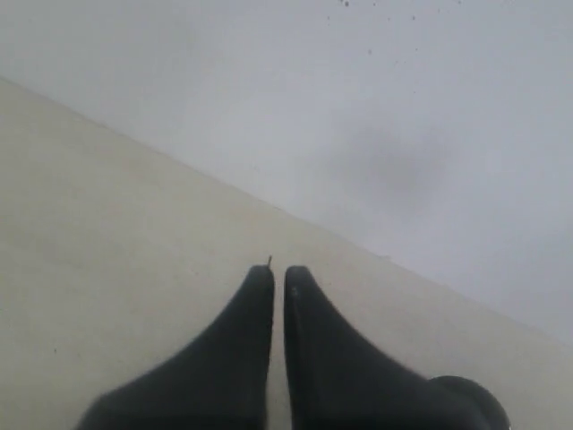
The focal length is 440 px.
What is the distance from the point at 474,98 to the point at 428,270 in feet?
0.971

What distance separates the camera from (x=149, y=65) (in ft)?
1.952

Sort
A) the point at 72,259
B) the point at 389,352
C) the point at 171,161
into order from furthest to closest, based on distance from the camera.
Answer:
the point at 171,161, the point at 389,352, the point at 72,259

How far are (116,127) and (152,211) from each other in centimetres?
18.6

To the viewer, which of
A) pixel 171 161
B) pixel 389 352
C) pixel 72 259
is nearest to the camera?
pixel 72 259

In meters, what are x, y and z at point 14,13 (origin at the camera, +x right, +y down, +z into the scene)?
(-0.348, -0.233, 0.572)

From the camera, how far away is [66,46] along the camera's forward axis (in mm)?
589

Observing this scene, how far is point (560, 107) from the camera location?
0.589 meters

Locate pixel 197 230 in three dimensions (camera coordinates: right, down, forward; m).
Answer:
(-0.107, 0.044, 0.538)

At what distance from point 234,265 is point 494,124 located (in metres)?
0.399

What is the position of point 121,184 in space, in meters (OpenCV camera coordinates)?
(-0.199, -0.013, 0.539)

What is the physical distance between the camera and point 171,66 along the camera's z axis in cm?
59.4

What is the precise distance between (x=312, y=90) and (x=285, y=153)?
0.101 metres

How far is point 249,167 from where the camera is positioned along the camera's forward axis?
663 mm

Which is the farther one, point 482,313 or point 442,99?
point 482,313

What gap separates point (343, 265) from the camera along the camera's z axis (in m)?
0.659

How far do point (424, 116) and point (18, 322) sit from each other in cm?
51.8

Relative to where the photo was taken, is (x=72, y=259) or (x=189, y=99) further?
(x=189, y=99)

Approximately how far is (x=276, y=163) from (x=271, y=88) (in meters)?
0.114

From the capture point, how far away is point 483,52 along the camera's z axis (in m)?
0.557

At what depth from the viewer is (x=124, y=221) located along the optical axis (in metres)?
0.480

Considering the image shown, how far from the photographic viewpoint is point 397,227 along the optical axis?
702 millimetres
